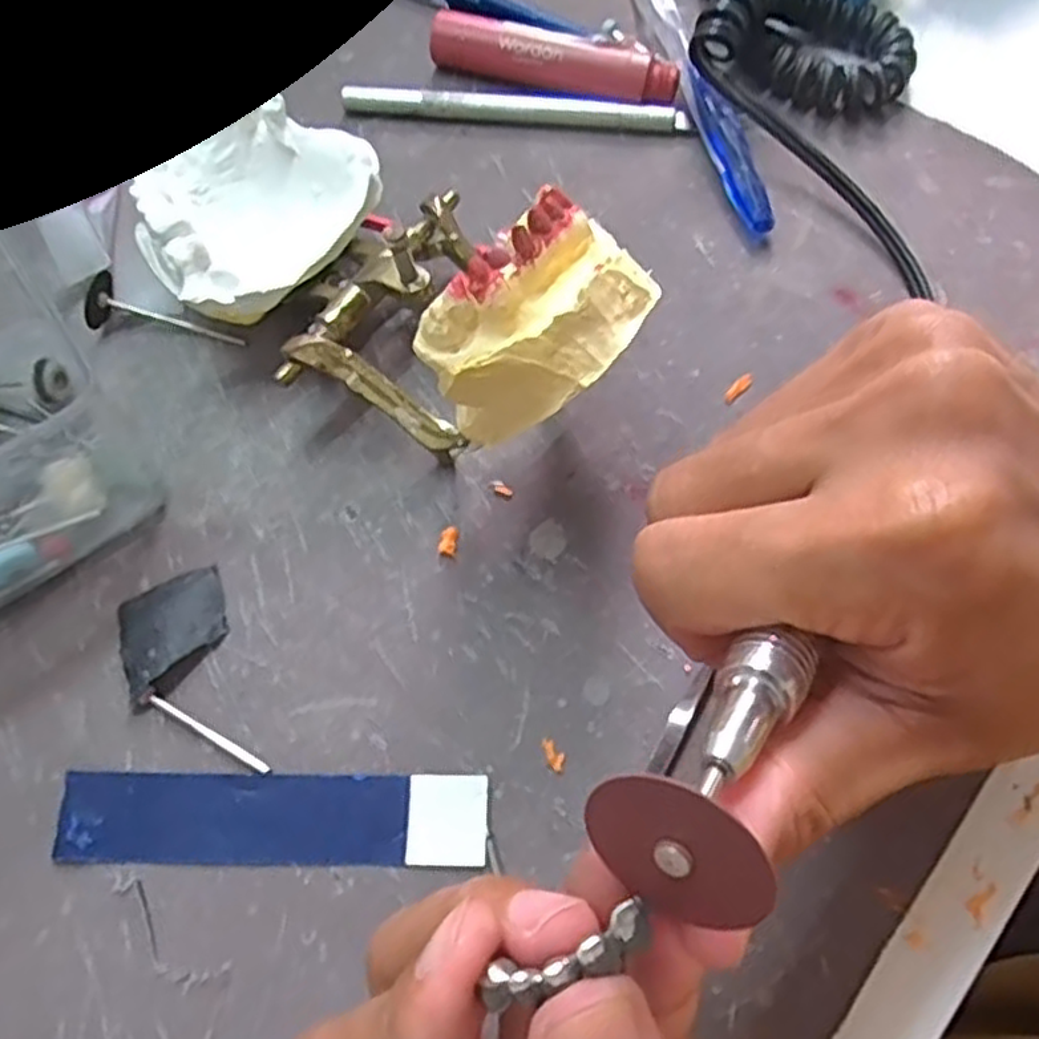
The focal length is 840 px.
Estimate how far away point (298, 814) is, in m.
0.202
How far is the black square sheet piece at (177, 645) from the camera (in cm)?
22.1
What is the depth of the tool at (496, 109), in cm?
29.1
